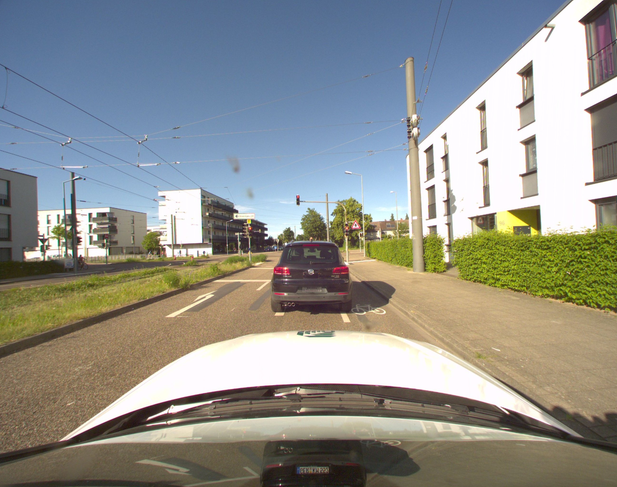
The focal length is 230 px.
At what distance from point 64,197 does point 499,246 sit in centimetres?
3256

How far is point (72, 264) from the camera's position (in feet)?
73.1

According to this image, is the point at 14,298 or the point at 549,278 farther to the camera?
the point at 14,298

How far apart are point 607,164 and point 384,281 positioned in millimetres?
7421

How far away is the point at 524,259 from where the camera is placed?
564 centimetres

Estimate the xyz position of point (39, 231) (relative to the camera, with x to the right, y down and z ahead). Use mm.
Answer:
(-25816, -1149, 22775)

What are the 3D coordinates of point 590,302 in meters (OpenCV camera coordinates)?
(5.59, 1.15, 4.48)

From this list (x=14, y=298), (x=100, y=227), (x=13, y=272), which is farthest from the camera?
(x=100, y=227)

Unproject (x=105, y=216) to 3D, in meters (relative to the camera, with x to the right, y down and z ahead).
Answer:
(-52.85, -7.10, 61.53)

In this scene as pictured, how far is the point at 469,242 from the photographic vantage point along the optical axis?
754cm

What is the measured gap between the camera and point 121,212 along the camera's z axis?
2506 inches

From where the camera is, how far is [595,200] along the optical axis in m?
7.08

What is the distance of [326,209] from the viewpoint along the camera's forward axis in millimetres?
51916

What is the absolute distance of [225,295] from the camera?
23.4 feet

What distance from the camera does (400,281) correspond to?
845 cm

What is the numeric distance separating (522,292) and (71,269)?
3443cm

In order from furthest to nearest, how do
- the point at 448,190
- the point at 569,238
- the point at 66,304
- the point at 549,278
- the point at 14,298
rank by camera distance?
the point at 448,190
the point at 14,298
the point at 66,304
the point at 549,278
the point at 569,238

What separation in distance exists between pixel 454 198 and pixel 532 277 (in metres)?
9.72

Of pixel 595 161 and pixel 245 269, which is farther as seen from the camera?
pixel 245 269

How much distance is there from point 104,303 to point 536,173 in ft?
49.4

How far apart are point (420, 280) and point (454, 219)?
7.91m

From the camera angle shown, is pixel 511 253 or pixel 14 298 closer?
pixel 511 253

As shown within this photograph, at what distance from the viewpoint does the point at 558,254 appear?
4789 millimetres
